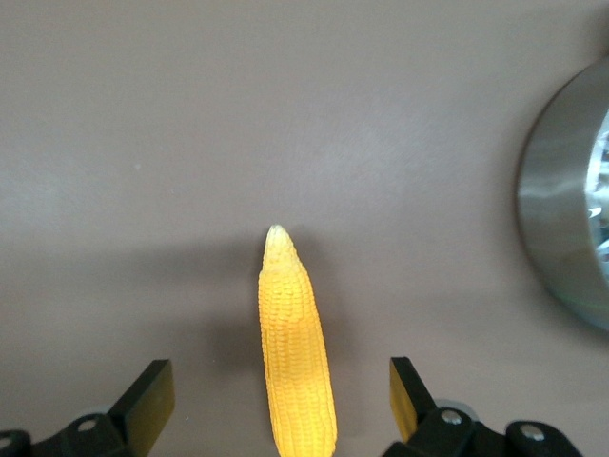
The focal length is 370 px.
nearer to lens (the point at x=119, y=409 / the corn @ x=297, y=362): The point at x=119, y=409.
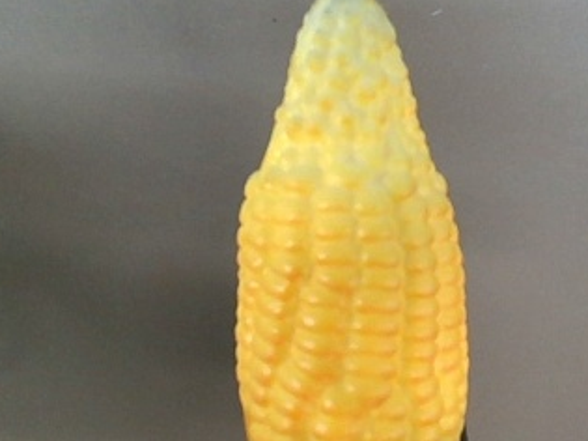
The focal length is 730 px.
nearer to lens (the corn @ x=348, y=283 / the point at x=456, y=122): The corn @ x=348, y=283.
